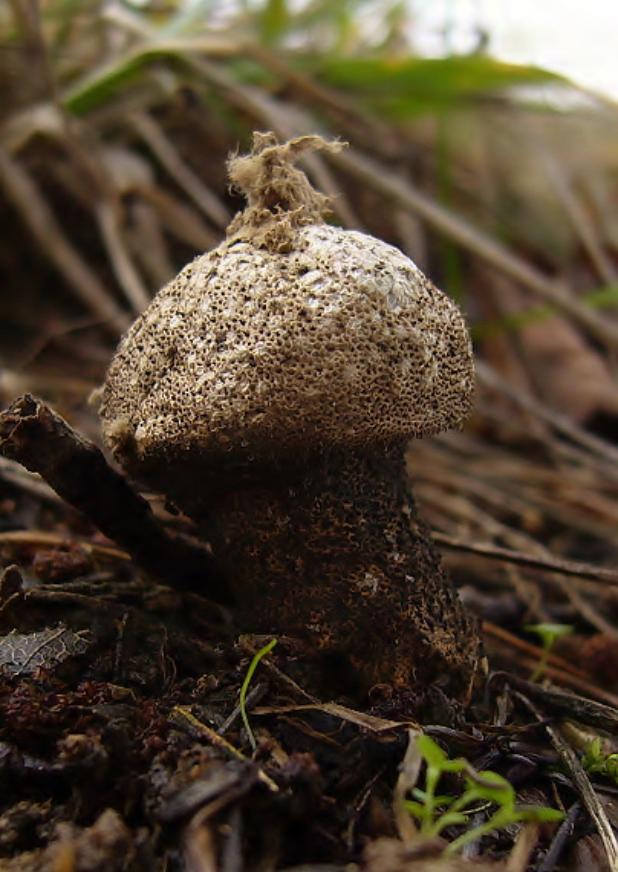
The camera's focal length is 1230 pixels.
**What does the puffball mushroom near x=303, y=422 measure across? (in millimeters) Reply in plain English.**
From the image, the width of the puffball mushroom near x=303, y=422 is estimated at 40 mm.

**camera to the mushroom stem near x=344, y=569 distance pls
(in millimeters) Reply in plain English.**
From the lens, the mushroom stem near x=344, y=569 is about 143 mm away.

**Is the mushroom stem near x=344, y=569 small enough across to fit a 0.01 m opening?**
no

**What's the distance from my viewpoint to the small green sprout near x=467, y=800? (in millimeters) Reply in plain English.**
The small green sprout near x=467, y=800 lies at roughly 115 mm from the camera.

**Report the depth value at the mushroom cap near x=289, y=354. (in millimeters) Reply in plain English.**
The z-distance from the camera to the mushroom cap near x=289, y=354 is 129 mm.

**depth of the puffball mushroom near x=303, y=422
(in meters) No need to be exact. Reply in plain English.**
The puffball mushroom near x=303, y=422 appears at a camera distance of 0.13 m.

